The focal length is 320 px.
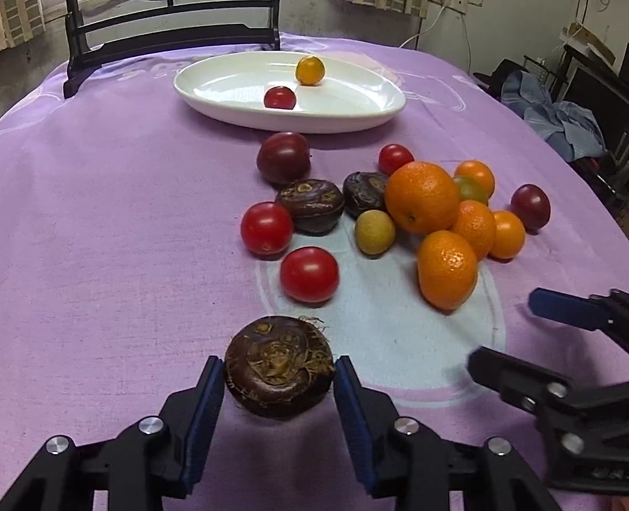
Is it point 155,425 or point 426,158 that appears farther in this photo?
point 426,158

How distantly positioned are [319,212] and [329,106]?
20.2 centimetres

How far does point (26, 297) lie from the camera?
0.449 ft

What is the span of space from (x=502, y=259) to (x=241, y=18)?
1.14 meters

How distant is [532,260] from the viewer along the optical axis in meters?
0.23

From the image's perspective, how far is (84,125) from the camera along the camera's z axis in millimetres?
272

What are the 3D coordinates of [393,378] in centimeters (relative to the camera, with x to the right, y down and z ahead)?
(4.0, 5.9, 14.6)

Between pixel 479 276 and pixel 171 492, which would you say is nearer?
pixel 171 492

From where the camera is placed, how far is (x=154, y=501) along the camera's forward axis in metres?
0.05

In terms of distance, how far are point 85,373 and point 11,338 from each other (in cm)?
6.3

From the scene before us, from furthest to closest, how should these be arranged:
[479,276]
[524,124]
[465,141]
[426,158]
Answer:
[524,124] > [465,141] > [426,158] > [479,276]

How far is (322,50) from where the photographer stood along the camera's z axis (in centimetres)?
50.7

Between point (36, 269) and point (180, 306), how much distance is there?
0.11m

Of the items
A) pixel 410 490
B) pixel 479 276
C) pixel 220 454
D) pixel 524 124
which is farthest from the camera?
pixel 524 124

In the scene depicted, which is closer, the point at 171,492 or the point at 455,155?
the point at 171,492

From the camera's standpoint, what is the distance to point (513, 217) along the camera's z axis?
20.7 centimetres

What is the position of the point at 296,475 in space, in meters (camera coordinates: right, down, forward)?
(-0.005, 0.090, 0.110)

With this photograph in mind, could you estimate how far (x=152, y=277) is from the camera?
16.3 centimetres

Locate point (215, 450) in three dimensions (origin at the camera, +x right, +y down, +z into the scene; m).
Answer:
(-0.040, 0.081, 0.112)

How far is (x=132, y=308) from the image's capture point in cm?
14.8

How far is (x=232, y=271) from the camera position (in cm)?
17.5

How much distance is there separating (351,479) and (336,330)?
7.4 cm

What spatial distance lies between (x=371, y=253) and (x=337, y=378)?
0.10 meters
